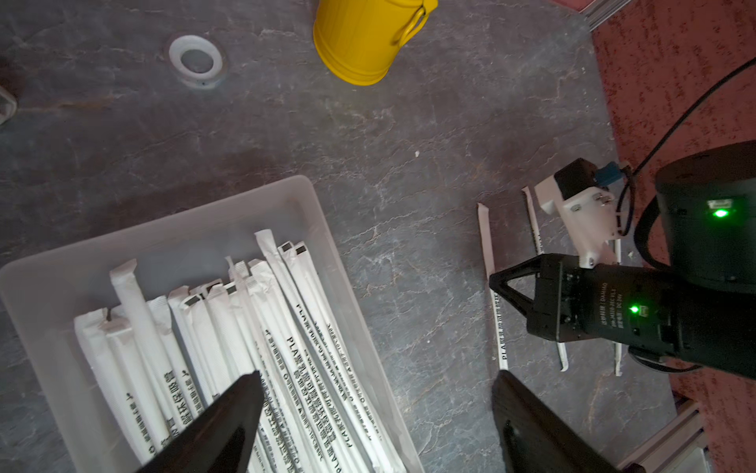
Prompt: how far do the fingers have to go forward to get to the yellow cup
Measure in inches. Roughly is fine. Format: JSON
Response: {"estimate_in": 9}

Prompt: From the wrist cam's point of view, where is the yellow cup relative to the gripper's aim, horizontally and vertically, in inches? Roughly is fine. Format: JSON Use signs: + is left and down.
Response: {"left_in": 1, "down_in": -5}

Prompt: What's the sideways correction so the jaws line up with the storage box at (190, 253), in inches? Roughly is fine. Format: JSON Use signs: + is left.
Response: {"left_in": 6}

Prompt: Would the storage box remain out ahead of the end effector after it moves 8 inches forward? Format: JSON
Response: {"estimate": false}

